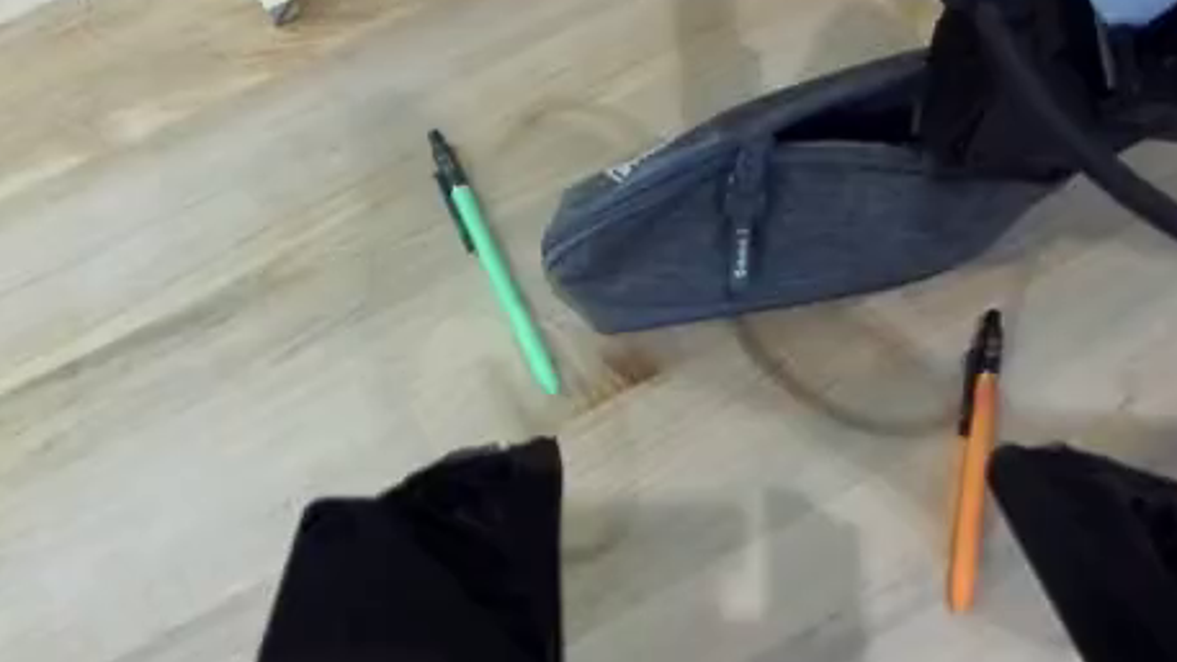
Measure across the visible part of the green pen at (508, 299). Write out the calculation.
Physical size: about 14.5 cm
Opposite edges: (429, 132), (552, 393)
Size in the image = sqrt((552 - 429)^2 + (393 - 132)^2) = 289 px
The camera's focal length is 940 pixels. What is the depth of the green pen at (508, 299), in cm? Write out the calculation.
Distance from the camera = focal length * physical size / size in the image = 940 * 14.5 / 289 = 47.2 cm
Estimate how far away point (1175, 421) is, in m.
0.458
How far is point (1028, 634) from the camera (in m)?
0.436
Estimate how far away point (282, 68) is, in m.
0.482
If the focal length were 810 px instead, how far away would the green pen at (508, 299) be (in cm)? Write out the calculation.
Distance from the camera = focal length * physical size / size in the image = 810 * 14.5 / 289 = 40.6 cm
